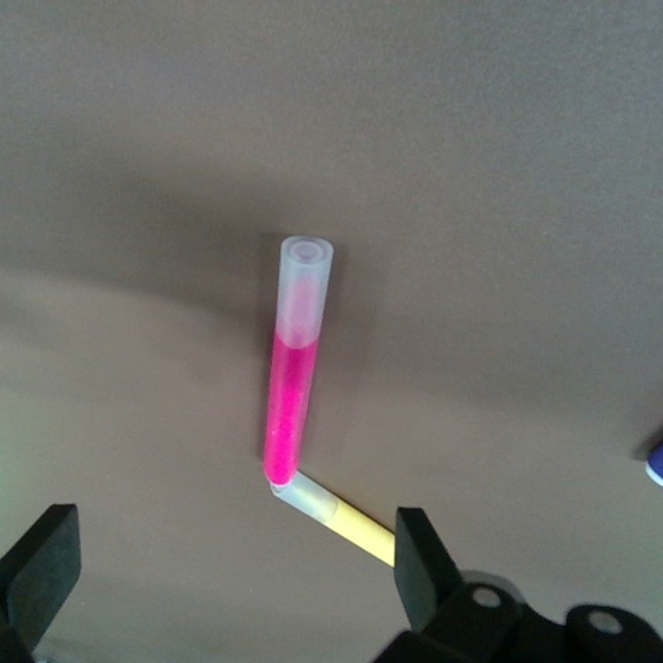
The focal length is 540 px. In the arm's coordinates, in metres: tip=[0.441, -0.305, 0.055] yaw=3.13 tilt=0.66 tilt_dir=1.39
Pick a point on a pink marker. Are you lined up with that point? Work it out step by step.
Pink marker: at (293, 399)
Where the gripper would land if it went straight down: (262, 384)
Error right in the picture ≈ 0.013 m
Error up in the picture ≈ 0.001 m
Picture right, in the arm's axes = (cos(yaw), sin(yaw)) = (cos(3.13), sin(3.13)) = (-1.000, 0.012)
Picture up, in the arm's axes = (-sin(yaw), cos(yaw)) = (-0.012, -1.000)
Move = error right × picture right + error up × picture up = 0.013 × (-1.000, 0.012) + 0.001 × (-0.012, -1.000) = (-0.013, -0.001) m
New position = tip + move = (0.441, -0.305) + (-0.013, -0.001) = (0.428, -0.306) m
Distance to move = √((-0.013)² + (-0.001)²) = 0.013 m
Lined up (within 0.02 m)? 0.013 < 0.02, so yes
